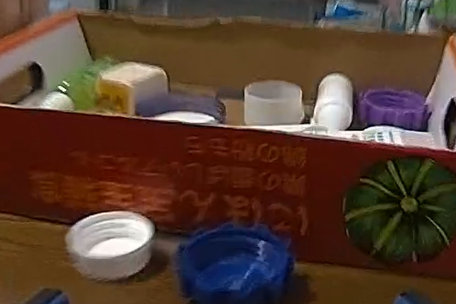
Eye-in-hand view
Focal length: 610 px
The blue cap at (233, 280) is where the red cardboard box at (151, 170) has to end up. Which way does it move, left or right? right
What horizontal direction, left or right, takes the blue cap at (233, 280) to the white cap at (111, 245) in this picture? left
Would the white cap at (111, 245) be too wide for fingers opened to 10 cm? Return a boolean. false
In the wrist camera image, which vertical direction is the blue cap at (233, 280) from the red cardboard box at (151, 170)? Reply with down or up. down
If the robot picked up the red cardboard box at (151, 170), which way would it have to carry it in the image to reach the white cap at (111, 245), down or up? down
